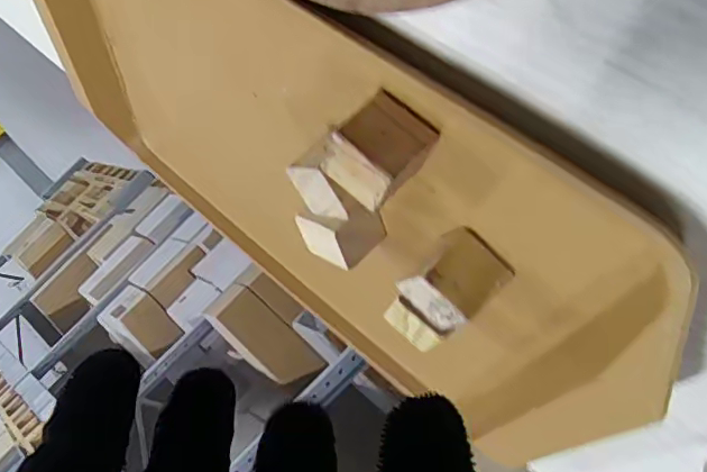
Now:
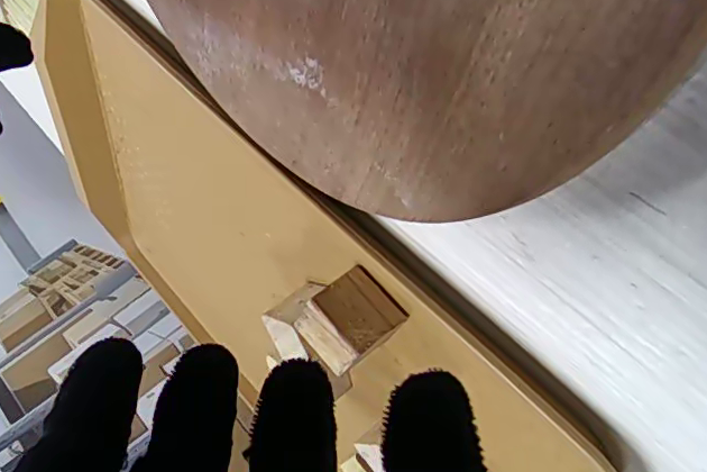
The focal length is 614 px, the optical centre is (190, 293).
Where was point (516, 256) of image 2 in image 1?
[551, 22]
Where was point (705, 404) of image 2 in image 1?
out of view
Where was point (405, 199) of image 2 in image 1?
out of view
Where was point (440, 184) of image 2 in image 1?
out of view
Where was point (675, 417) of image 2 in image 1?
out of view
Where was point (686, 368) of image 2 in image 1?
out of view
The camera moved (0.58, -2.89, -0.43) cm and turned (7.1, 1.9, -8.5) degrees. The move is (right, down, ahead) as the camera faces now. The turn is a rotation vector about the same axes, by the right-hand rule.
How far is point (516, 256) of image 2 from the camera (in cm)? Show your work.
In image 1: (551, 22)
Lens distortion: small
With the camera's turn undone = (551, 22) rotated by (-7.1, -1.9, 8.5) degrees = (539, 163)
Disparity in y = 163 - 256 = -93 px
Pixels from centre = 163 - 293 = -130 px
Depth = (focal length * move down - pixels from centre * move ahead) / disparity = (614 * (-2.89) - (-130) * (-0.43)) / (-93) = (-1774.46 - 55.9) / (-93) = -1830.36 / (-93) = 19.7 cm
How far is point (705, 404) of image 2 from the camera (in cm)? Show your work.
In image 1: out of view, so can't triangulate
Estimated depth ~ 17.0 cm
